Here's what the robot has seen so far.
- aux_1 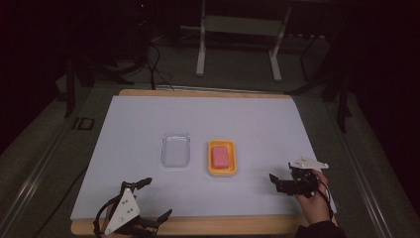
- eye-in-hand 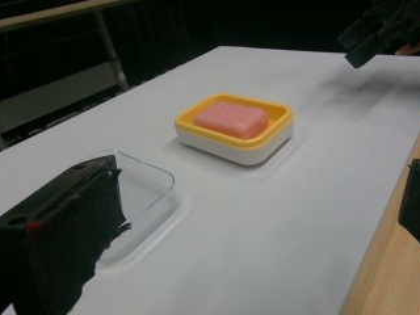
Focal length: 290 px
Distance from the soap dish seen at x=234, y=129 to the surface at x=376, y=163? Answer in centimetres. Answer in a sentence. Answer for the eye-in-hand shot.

A string stretched from the surface at x=376, y=163 to the soap dish seen at x=234, y=129 would measure 15.0 cm.

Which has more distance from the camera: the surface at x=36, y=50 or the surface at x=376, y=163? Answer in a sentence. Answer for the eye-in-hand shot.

Of the surface at x=376, y=163 and the surface at x=36, y=50, the one farther from the camera is the surface at x=36, y=50.

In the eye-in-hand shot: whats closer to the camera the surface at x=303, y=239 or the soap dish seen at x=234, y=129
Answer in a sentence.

Between the soap dish seen at x=234, y=129 and the surface at x=303, y=239, the nearer to the camera turns out to be the surface at x=303, y=239.

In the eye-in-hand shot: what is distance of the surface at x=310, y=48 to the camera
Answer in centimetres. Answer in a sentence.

The distance from the camera to the surface at x=310, y=48 is 82.6 cm.

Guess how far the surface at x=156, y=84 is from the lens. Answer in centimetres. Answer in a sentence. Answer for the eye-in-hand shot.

In camera coordinates, the surface at x=156, y=84 has a depth of 58.5 cm.

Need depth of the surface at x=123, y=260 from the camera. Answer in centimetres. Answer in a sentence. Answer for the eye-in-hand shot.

The range from the camera to the surface at x=123, y=260 is 24.1 cm.

